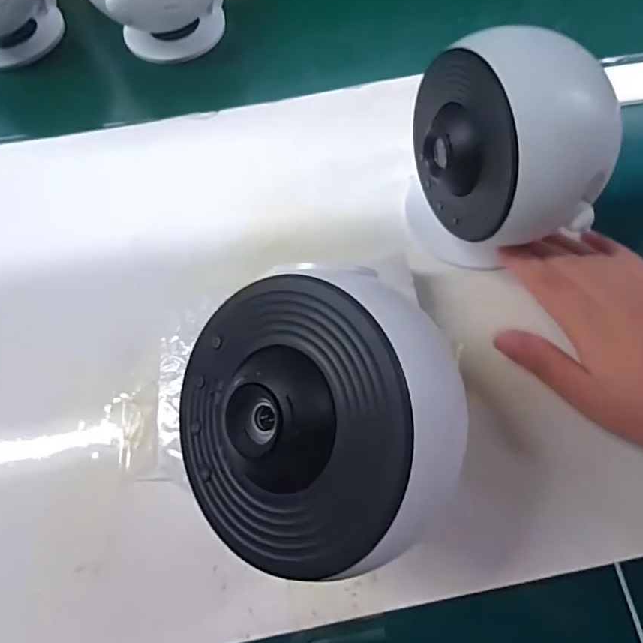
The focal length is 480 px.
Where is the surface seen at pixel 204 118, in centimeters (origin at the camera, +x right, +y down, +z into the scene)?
(-9.5, -16.9, 37.0)

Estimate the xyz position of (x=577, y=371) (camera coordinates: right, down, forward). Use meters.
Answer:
(0.132, 0.022, 0.251)

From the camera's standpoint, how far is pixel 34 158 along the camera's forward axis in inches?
14.64

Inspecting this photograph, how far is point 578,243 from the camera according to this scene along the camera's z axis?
0.905ft

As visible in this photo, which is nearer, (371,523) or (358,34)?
(371,523)

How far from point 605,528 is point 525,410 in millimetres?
68

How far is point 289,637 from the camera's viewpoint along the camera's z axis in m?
0.26

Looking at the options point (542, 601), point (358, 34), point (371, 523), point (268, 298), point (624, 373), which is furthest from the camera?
point (358, 34)

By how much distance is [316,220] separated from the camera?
1.149 ft

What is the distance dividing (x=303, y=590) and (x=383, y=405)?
0.15 m

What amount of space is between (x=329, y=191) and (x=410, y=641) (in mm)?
275

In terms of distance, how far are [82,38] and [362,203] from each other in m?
0.33

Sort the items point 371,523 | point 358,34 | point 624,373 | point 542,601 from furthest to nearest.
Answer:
point 358,34 → point 542,601 → point 624,373 → point 371,523

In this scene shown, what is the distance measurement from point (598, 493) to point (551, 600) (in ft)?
0.19

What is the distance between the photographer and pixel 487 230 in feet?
0.82

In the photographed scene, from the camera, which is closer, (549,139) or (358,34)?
(549,139)

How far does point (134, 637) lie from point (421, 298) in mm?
240

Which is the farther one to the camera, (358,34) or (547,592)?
(358,34)

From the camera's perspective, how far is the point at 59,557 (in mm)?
278

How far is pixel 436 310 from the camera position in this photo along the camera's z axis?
0.31 meters

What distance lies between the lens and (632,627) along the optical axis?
25.7 cm

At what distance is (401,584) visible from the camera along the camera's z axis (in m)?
0.27

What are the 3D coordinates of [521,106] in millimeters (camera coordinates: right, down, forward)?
(91, -100, 205)
